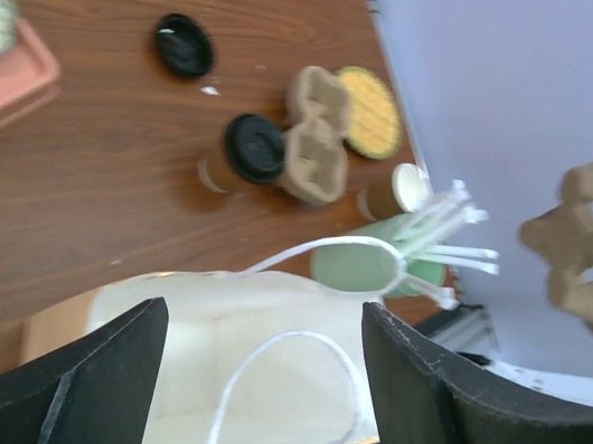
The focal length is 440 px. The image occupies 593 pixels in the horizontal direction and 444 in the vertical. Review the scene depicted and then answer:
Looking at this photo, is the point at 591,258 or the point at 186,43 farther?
the point at 186,43

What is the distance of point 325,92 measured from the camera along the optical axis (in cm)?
69.0

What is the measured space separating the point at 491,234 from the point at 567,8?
0.42 metres

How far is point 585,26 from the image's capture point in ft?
2.37

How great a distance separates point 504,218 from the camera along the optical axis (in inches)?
34.17

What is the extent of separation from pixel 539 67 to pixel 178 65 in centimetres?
62.8

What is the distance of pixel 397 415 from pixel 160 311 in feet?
0.26

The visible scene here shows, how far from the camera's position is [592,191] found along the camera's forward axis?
235 mm

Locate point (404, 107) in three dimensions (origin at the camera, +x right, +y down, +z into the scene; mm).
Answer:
(232, -245, 944)

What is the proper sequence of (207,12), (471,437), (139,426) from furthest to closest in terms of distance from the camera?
1. (207,12)
2. (139,426)
3. (471,437)

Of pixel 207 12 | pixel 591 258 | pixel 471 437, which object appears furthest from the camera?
pixel 207 12

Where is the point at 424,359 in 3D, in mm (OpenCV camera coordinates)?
(26, 28, 89)

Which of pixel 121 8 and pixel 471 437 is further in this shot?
pixel 121 8

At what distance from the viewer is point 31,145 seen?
457 millimetres

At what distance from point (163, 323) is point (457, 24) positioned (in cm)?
92.5

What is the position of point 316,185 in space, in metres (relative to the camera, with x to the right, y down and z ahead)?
(0.029, -0.055, 0.657)

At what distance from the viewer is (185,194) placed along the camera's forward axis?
55.8cm

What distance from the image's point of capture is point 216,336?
530 mm

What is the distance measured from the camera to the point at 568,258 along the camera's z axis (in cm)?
24.1

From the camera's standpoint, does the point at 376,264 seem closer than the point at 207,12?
Yes

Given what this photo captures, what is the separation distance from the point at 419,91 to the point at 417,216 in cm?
48.7

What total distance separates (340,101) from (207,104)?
0.711ft

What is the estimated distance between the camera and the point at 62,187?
46.7 cm
